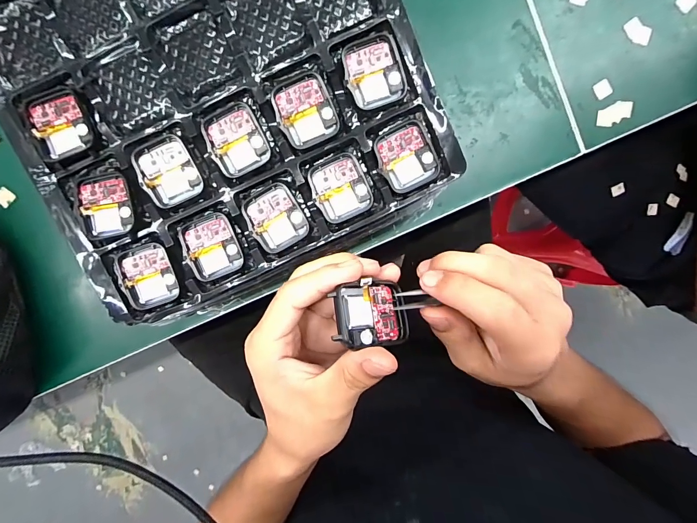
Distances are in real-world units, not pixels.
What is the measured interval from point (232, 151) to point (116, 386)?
1159 millimetres

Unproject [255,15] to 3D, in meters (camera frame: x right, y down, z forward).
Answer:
(-0.060, -0.160, 0.226)

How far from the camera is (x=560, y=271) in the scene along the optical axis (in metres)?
1.118

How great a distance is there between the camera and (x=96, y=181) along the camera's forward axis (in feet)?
0.788

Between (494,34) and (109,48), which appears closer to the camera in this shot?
(109,48)

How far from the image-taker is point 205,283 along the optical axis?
24.8cm

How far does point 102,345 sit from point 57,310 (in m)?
0.060

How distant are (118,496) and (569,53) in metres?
1.548

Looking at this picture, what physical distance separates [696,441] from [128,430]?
79.16 inches

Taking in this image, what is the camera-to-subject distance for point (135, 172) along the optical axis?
0.765 ft

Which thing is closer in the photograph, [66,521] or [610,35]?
[610,35]

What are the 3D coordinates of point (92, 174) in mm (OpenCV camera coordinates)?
(-177, -60, 240)

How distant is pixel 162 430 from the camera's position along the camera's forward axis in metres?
1.108

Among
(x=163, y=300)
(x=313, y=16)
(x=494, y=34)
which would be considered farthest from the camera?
(x=494, y=34)

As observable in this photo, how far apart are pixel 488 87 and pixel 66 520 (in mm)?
1625

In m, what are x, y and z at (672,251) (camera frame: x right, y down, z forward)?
(0.470, -0.014, 0.505)

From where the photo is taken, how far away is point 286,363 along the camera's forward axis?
0.203m

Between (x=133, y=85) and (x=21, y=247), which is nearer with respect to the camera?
(x=133, y=85)

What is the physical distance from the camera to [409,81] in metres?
0.231

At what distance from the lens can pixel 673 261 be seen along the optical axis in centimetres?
51.2

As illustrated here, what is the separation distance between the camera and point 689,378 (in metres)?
1.227

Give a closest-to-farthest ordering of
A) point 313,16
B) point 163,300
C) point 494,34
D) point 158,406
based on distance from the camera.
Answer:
point 313,16
point 163,300
point 494,34
point 158,406

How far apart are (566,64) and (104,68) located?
1.319 ft
